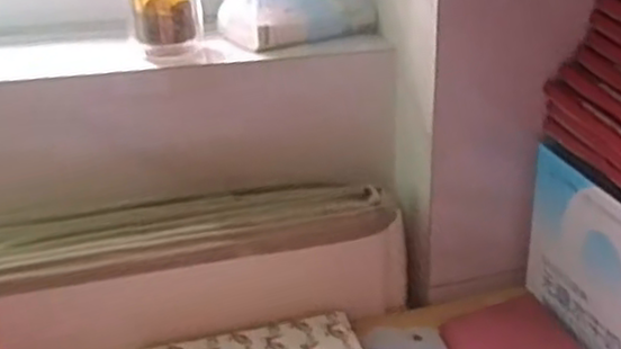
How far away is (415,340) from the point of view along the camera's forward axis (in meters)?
0.721

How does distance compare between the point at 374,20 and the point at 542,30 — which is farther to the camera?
the point at 374,20

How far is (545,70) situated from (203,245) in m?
0.346

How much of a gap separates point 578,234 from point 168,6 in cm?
41.6

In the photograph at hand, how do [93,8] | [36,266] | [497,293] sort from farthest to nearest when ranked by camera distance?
1. [93,8]
2. [497,293]
3. [36,266]

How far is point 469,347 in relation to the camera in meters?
0.686

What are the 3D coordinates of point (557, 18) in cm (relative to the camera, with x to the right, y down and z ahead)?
(22.2, -14.1, 69.1)

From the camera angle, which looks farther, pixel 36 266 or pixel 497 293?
pixel 497 293

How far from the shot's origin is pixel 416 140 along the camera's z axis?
0.740 meters

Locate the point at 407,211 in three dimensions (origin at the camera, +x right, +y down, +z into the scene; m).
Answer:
(0.097, 0.036, 0.779)

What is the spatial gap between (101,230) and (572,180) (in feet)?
1.322

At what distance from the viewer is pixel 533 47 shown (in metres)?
0.707

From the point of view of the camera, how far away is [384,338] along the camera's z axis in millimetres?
732

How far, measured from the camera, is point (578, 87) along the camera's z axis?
0.663m

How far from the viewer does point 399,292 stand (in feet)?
2.502

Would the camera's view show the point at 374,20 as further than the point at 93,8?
No

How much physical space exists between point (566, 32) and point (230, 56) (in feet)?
1.030

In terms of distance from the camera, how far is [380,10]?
78.0 centimetres

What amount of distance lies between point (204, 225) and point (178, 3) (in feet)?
0.660

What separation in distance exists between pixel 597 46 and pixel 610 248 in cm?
17.8

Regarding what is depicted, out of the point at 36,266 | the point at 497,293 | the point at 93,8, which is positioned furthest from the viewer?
the point at 93,8

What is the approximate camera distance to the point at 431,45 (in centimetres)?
66.4

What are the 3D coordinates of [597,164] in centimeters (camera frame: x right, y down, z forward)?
(23.5, -0.8, 62.2)
